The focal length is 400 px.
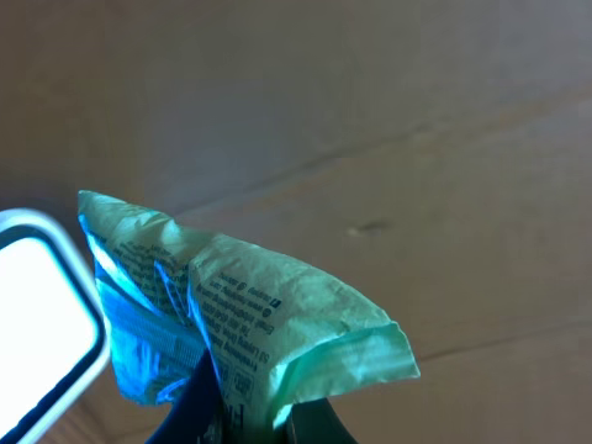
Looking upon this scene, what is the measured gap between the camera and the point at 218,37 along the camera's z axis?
189mm

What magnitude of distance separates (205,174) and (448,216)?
0.429 feet

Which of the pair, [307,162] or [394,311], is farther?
[394,311]

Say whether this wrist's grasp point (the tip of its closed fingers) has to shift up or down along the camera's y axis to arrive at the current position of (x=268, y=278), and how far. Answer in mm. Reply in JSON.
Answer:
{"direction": "up", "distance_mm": 23}

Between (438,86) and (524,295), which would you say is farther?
(524,295)

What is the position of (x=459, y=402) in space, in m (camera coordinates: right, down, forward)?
(0.104, 0.116, 0.267)

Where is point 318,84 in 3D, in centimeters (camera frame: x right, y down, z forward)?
(1.1, -6.6, 19.5)

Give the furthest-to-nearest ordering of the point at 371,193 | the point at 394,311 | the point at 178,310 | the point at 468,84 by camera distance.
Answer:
1. the point at 394,311
2. the point at 371,193
3. the point at 468,84
4. the point at 178,310

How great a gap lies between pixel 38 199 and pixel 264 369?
0.215 metres

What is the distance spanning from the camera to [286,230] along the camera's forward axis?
0.225 metres

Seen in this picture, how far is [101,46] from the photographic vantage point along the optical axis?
19.2 cm

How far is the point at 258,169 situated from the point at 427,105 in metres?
0.088

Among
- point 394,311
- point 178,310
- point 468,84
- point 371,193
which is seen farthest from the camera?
point 394,311

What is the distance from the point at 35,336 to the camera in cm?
15.4

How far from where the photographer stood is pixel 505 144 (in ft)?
0.663

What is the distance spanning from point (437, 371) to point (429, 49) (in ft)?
0.616

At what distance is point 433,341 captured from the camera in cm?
24.9

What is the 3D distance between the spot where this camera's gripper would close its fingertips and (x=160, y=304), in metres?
0.028

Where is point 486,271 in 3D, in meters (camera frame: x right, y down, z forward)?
(0.104, 0.027, 0.229)

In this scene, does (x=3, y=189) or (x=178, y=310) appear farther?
(x=3, y=189)

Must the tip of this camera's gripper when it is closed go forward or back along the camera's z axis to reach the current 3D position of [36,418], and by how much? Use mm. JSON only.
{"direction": "forward", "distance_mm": 54}

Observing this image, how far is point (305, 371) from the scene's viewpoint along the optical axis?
0.073 metres

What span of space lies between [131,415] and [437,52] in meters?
0.302

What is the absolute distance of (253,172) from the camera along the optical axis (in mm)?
213

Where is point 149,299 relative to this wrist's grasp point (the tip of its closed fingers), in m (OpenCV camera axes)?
(-0.028, -0.015, 0.003)

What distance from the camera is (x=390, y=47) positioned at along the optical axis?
7.39 inches

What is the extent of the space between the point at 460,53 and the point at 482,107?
0.090 ft
